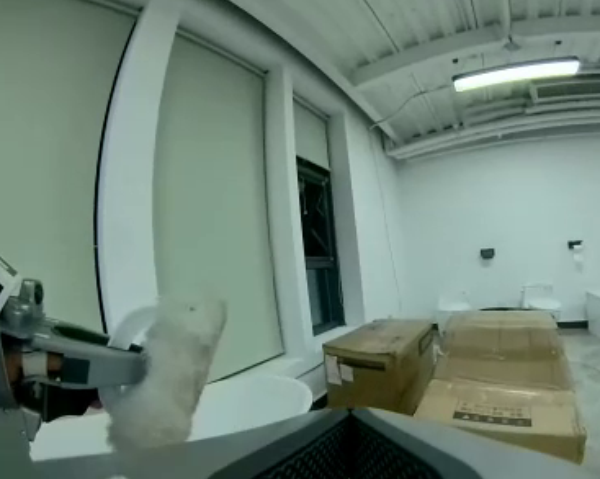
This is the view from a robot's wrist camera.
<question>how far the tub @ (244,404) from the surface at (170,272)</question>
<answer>About 0.70 m.</answer>
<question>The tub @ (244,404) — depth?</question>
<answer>About 0.88 m.</answer>
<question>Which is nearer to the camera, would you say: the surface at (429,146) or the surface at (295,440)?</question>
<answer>The surface at (295,440).</answer>
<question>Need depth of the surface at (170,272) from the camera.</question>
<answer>About 1.17 m.</answer>
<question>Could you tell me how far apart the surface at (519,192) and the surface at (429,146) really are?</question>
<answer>About 1.19 m.</answer>
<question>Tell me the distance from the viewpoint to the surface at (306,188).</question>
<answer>About 2.23 m.</answer>
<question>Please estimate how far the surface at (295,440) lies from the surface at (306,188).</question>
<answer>About 2.22 m.</answer>
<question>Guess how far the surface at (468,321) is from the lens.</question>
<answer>About 0.93 m.</answer>
